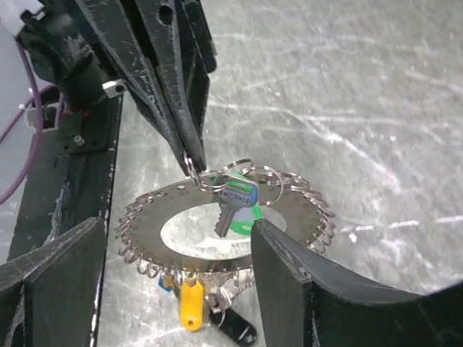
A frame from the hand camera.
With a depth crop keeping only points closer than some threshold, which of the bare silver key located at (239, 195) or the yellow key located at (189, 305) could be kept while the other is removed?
The bare silver key
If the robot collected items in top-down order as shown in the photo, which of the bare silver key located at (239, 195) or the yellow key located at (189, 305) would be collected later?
The yellow key
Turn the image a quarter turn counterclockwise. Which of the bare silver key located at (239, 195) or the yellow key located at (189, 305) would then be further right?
The yellow key
